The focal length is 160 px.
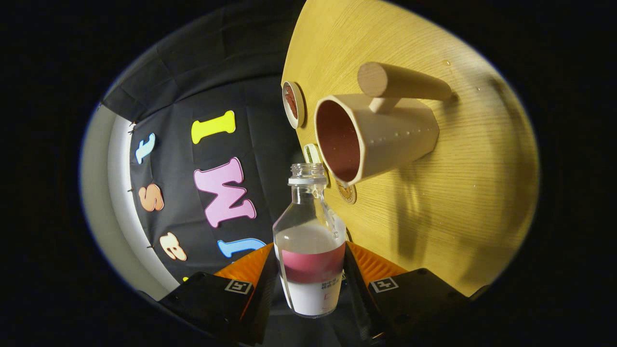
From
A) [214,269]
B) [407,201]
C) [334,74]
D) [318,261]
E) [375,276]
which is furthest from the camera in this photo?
[214,269]

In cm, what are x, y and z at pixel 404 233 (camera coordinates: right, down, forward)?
(15.8, 10.6, 22.8)

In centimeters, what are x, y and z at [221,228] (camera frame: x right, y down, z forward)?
(-48.4, 29.6, 69.5)

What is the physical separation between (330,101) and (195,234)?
0.974 meters

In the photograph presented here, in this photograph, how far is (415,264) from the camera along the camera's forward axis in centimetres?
20.4

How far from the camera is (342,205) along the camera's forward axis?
17.54 inches

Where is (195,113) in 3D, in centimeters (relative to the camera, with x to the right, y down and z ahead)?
(-73.8, -47.5, 70.3)

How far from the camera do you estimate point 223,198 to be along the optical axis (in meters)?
0.709

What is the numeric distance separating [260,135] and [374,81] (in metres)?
0.795

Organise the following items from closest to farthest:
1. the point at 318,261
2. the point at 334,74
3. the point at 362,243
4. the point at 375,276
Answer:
the point at 375,276
the point at 318,261
the point at 334,74
the point at 362,243

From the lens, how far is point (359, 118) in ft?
0.310

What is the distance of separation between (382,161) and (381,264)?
0.092m

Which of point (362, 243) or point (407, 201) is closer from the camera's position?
point (407, 201)

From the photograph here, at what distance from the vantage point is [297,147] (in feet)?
2.597

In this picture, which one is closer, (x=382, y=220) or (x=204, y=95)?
(x=382, y=220)

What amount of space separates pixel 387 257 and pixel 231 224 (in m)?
0.724

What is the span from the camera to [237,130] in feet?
2.446

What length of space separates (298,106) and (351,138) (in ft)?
1.167

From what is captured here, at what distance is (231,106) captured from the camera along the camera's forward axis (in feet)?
2.449

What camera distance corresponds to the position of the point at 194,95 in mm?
695

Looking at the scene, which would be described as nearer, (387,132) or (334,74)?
(387,132)

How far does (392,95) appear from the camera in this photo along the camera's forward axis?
0.065 meters

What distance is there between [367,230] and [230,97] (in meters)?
1.042
